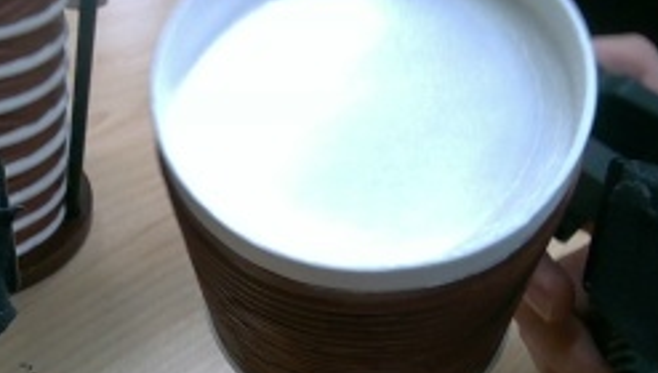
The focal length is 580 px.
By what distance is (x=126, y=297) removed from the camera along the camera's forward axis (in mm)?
237

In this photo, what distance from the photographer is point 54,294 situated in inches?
8.99

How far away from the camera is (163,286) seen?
0.246m

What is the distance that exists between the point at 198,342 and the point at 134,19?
1.025ft

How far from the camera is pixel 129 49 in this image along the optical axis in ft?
1.330

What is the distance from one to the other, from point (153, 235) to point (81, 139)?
6.1cm

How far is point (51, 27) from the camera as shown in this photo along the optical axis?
0.634 ft

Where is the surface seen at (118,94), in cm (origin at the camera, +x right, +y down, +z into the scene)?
(-13.5, -5.9, 35.6)

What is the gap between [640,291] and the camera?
0.295 ft

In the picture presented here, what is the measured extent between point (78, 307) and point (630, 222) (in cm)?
20.5

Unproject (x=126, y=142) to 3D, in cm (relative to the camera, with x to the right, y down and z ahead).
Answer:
(-11.6, -2.5, 31.8)

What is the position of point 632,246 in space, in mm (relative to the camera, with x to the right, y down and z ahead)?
(43, 8, 90)

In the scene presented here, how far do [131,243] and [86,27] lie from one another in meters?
0.103

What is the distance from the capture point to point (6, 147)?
0.194 meters

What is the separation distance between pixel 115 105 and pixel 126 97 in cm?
1.3

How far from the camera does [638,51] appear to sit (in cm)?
17.5

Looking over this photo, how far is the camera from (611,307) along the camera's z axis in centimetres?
9.6
